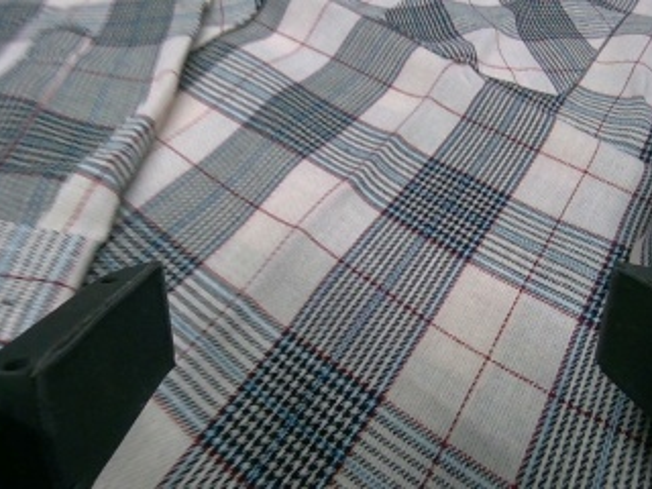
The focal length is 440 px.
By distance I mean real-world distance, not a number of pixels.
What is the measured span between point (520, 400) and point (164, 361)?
3.76 inches

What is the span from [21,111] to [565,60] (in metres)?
0.246

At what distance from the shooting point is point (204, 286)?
0.464ft

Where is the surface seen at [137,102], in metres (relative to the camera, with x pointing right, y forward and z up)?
(-0.078, 0.186, 0.059)

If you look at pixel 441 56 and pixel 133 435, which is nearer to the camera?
pixel 133 435

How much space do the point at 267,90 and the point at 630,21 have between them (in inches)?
8.19

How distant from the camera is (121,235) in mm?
154

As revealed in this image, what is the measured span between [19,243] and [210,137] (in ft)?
0.254

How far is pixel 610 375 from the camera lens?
78mm

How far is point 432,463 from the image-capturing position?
112 mm

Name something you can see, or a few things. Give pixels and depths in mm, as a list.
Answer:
- shirt [371,235]: 153 mm

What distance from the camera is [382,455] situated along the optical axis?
0.113 metres

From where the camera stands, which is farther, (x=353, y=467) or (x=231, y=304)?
(x=231, y=304)

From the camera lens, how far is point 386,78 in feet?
0.673

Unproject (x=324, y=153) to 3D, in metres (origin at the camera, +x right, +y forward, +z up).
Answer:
(0.000, 0.176, 0.036)

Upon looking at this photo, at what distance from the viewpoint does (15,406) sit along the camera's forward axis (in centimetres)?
5.3

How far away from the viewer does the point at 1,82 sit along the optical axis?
0.185 m

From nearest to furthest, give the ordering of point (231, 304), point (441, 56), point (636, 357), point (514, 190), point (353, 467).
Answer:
point (636, 357) < point (353, 467) < point (231, 304) < point (514, 190) < point (441, 56)
